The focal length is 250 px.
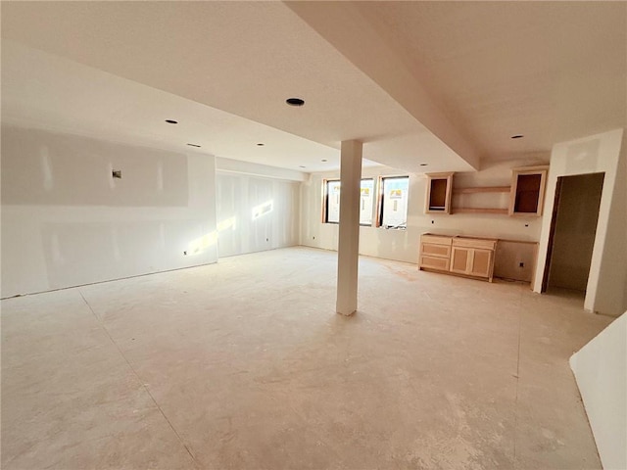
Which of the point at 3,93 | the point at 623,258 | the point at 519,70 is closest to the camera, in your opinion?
the point at 519,70

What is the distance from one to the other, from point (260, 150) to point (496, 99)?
369cm

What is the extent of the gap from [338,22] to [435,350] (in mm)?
2626

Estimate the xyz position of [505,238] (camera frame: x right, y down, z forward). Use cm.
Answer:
(373, 7, 484)

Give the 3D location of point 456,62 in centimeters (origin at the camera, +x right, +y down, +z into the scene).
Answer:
(97, -118, 169)

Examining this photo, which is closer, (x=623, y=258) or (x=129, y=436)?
(x=129, y=436)

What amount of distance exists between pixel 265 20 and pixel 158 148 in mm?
4624

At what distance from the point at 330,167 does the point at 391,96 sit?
5.26 metres

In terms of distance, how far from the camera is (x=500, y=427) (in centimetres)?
154

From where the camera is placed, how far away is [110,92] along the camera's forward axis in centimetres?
239

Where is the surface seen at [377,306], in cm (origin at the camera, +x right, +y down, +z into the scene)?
(87, 97, 335)

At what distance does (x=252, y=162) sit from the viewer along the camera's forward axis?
6148 millimetres

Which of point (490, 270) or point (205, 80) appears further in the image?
point (490, 270)

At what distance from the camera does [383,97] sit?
5.47ft

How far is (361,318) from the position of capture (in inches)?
119

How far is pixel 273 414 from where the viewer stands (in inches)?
63.6

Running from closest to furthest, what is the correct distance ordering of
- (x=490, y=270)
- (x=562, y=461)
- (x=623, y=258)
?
(x=562, y=461) < (x=623, y=258) < (x=490, y=270)

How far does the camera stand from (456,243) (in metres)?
4.83

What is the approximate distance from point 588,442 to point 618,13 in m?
2.33

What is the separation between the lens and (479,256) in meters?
4.59

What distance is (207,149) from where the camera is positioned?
15.9 feet

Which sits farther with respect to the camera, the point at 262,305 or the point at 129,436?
the point at 262,305

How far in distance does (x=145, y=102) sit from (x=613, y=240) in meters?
5.77
